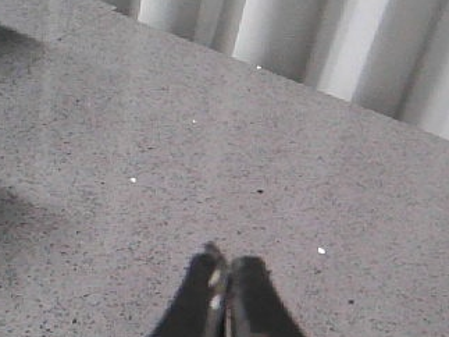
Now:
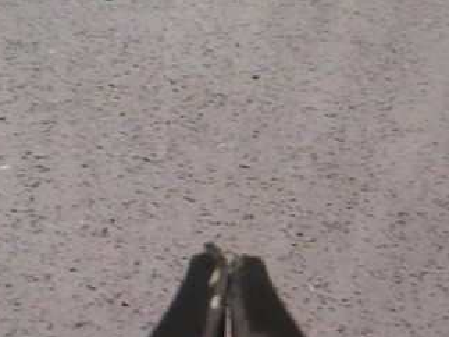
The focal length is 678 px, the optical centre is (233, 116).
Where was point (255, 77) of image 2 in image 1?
out of view
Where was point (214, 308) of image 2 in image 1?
on the gripper
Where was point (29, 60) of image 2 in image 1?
out of view
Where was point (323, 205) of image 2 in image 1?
out of view
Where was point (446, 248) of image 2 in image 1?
out of view
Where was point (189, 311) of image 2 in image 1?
on the gripper
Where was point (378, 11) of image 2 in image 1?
hidden
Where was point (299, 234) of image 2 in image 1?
out of view
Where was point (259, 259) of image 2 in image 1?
on the gripper
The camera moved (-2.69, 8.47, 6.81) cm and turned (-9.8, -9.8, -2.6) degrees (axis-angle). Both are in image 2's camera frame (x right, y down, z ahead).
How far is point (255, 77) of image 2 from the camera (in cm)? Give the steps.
Match in image 1: out of view, so can't triangulate
Depth ≈ 34.7 cm
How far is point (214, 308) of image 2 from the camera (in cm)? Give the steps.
Match in image 1: it moves with the camera, so can't triangulate
Depth ≈ 9.2 cm
